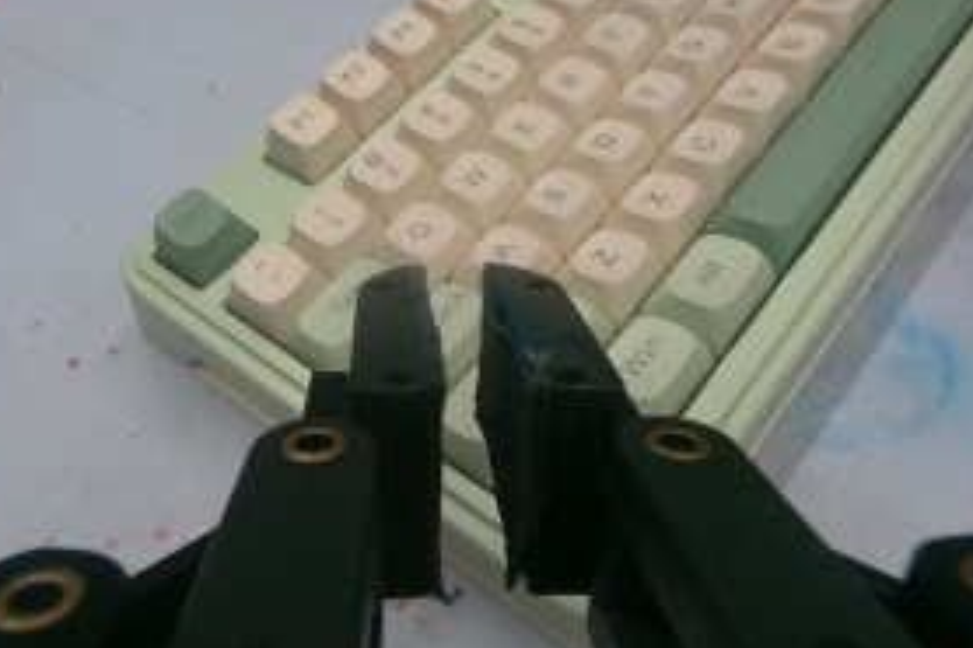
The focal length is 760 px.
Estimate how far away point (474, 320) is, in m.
0.15
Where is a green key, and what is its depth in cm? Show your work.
Position in the image: (204, 232)
Endpoints: (168, 265), (225, 208)
Size in pixels = sqrt((225 - 168)**2 + (265 - 208)**2) = 81 px
Actual size ~ 1.9 cm
Depth = focal length * actual size / size in pixels = 760 * 1.9 / 81 = 17.8 cm
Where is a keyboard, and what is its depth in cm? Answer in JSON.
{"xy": [666, 131], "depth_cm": 17.2}
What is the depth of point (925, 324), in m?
0.16
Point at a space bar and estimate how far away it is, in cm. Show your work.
Position in the image: (792, 190)
Endpoints: (832, 73), (895, 124)
Size in pixels = sqrt((895 - 832)**2 + (124 - 73)**2) = 81 px
Actual size ~ 1.7 cm
Depth = focal length * actual size / size in pixels = 760 * 1.7 / 81 = 16.0 cm
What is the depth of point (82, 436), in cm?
19.7
